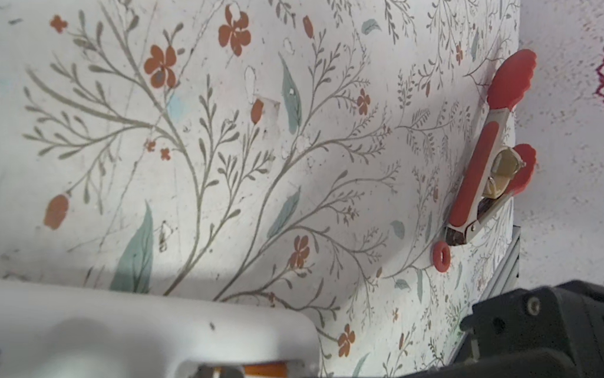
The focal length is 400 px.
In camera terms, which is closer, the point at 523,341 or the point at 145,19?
the point at 145,19

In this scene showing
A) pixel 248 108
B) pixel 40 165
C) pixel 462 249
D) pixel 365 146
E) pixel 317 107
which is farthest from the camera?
pixel 462 249

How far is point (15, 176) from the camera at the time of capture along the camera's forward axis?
8.2 cm

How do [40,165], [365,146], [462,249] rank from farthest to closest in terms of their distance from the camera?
1. [462,249]
2. [365,146]
3. [40,165]

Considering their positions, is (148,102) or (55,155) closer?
(55,155)

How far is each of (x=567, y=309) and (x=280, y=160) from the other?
0.105m

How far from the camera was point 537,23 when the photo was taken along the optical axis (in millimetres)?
606

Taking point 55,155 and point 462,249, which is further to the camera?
point 462,249

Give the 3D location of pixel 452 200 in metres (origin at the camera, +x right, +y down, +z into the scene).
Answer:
(0.127, 0.008, 0.386)

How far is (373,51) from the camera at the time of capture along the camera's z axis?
0.756 ft

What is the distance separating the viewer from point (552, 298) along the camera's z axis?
0.152 meters

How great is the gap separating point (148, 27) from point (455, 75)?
308 millimetres

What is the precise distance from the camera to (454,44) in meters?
0.354

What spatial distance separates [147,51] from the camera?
0.108 metres

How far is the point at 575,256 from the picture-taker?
26.30 inches

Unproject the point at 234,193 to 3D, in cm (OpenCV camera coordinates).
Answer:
(-2.6, 0.1, 14.6)

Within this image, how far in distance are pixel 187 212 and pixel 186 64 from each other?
45 mm

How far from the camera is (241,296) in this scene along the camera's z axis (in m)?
0.155

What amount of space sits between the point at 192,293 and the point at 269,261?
4.2cm

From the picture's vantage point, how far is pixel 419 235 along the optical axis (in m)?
0.318

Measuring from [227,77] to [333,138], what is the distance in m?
0.078

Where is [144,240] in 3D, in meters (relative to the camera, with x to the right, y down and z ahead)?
(-0.049, 0.015, 0.114)

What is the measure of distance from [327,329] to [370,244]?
0.057 m
